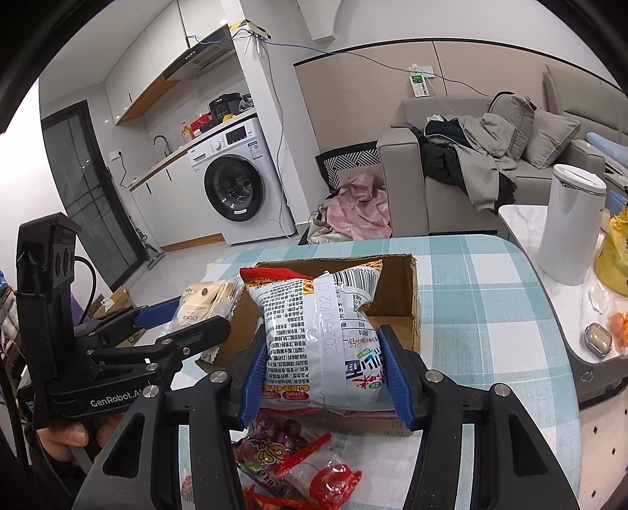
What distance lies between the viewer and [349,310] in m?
0.103

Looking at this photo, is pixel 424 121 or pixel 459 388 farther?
pixel 424 121

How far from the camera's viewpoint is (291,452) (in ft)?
0.558

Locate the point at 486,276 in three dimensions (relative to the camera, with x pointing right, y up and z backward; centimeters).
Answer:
(24.4, -0.8, -30.7)

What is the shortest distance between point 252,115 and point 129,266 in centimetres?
198.3

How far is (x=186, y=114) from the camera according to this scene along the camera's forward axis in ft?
5.418

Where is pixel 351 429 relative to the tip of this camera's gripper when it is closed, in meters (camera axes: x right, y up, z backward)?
(0.024, -0.117, -0.068)

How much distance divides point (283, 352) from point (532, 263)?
570mm

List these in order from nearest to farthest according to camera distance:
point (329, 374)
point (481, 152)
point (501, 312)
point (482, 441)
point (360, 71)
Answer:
point (482, 441)
point (329, 374)
point (501, 312)
point (481, 152)
point (360, 71)

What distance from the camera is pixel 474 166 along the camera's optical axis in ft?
2.745

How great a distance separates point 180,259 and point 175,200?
56.3cm

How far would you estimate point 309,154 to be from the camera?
1544mm

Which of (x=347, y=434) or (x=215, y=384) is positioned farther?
(x=347, y=434)

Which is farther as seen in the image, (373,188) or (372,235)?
(373,188)

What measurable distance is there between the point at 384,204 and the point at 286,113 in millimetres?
845

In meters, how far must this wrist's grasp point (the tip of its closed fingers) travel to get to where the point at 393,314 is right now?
0.180

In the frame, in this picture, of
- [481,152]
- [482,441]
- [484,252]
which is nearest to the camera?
[482,441]

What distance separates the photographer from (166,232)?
2.066 m

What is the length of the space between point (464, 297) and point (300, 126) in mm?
1563

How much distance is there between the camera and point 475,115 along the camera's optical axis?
1096 millimetres

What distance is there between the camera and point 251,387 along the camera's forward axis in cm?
7.4

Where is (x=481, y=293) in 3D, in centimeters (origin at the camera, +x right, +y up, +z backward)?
(22.0, -3.1, -28.7)

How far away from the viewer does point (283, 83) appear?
3.849 ft

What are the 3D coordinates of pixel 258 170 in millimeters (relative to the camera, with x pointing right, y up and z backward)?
(-411, 620, -1346)

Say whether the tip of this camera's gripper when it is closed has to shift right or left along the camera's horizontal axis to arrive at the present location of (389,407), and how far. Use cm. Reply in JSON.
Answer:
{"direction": "right", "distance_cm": 2.7}

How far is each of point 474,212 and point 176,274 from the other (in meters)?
2.135

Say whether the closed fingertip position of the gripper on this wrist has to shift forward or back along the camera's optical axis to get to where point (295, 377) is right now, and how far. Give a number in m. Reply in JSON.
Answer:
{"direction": "back", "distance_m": 0.040}
